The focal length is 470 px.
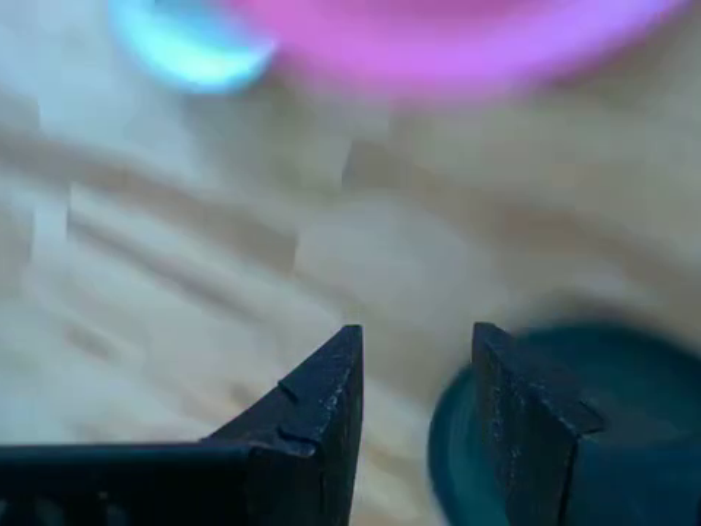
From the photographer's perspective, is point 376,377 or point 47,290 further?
point 47,290

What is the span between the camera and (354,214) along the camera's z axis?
0.332 metres

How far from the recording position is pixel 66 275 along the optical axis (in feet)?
1.499

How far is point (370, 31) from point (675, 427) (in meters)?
0.304

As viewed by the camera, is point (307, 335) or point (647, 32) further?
point (307, 335)

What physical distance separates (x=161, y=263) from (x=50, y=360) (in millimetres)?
189

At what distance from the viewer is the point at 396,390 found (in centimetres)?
34.3

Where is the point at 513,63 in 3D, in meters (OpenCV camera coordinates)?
(0.096, -0.117, 0.273)

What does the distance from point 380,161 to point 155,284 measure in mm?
229

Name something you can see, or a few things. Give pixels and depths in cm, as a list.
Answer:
- teal plate (657, 383): 26.6 cm
- magenta plate (453, 37): 28.3 cm

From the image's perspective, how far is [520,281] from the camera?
296mm

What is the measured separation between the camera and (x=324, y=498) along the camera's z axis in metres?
0.060

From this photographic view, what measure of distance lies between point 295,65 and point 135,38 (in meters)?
0.122

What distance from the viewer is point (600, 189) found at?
0.882 ft

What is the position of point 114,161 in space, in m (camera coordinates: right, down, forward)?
(-0.199, -0.086, 0.409)

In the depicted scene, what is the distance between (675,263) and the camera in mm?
260

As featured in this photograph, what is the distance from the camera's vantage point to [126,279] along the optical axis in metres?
0.428

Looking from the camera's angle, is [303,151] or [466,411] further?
[303,151]
